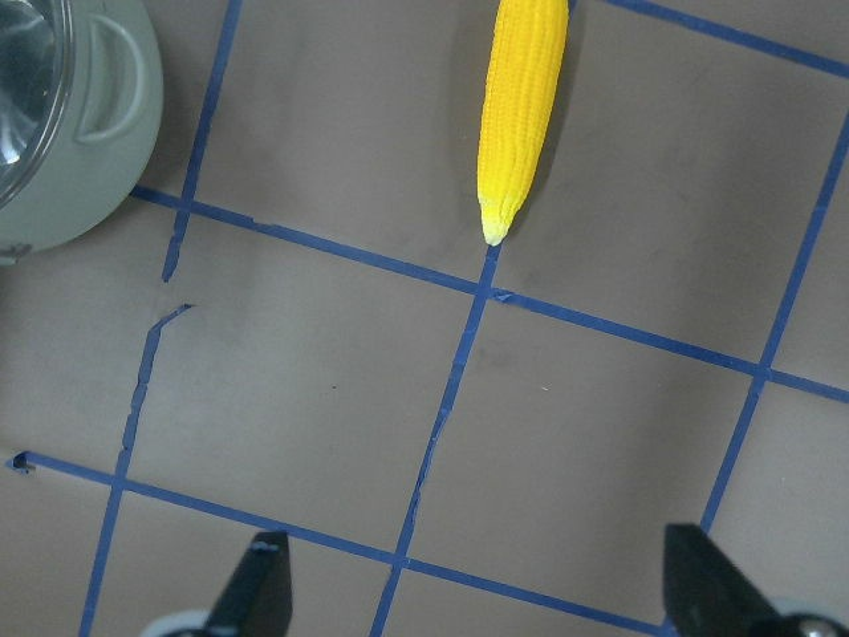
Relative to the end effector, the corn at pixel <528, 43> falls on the right.
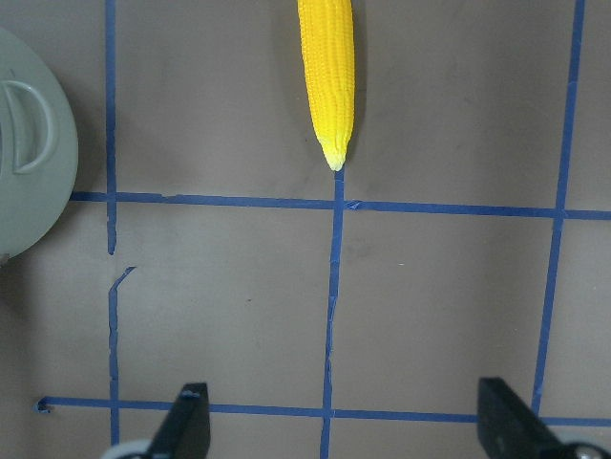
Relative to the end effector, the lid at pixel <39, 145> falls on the left.
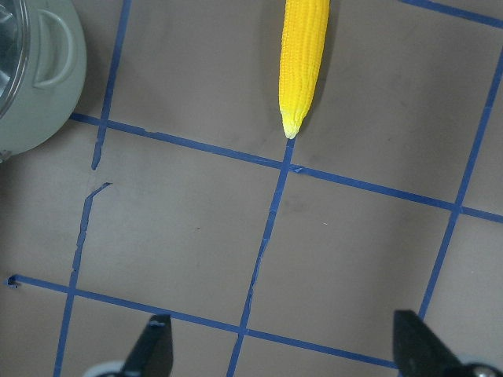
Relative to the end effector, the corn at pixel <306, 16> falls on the right.
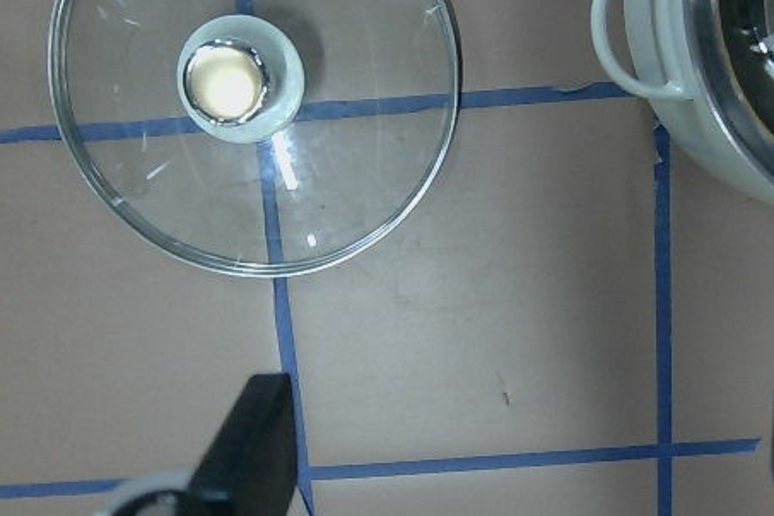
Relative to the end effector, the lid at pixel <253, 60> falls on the left.
